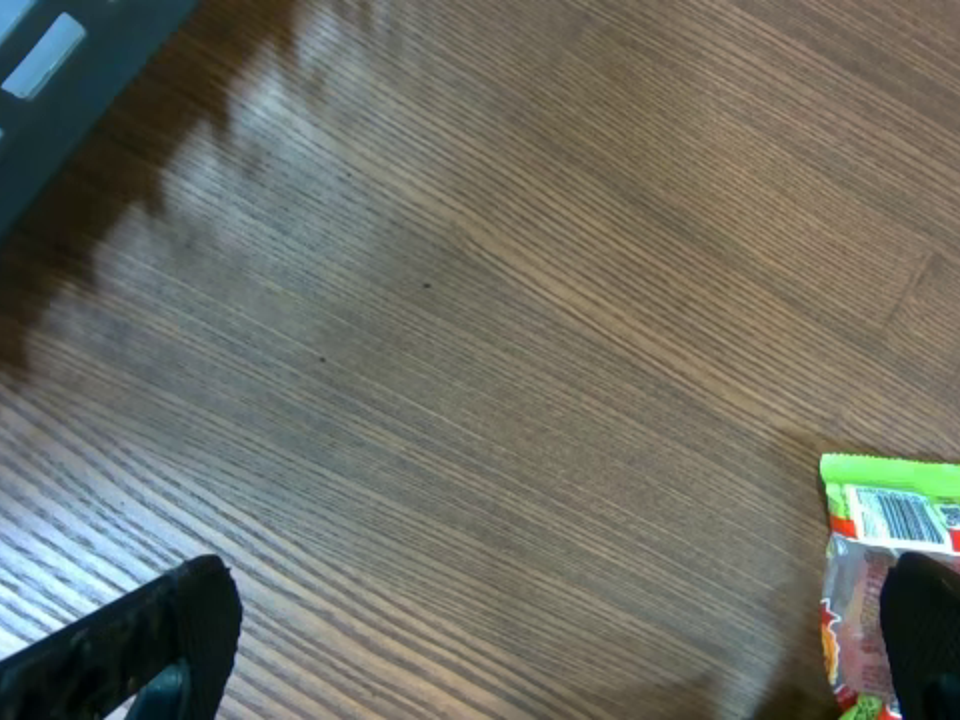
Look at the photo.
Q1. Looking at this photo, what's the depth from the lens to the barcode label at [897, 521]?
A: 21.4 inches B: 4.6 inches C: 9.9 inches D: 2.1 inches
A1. C

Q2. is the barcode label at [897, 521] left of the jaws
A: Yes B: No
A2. B

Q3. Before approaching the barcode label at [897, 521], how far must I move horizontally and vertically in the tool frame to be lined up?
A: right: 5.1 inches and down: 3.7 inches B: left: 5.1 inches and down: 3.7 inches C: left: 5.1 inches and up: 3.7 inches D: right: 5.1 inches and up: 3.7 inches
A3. A

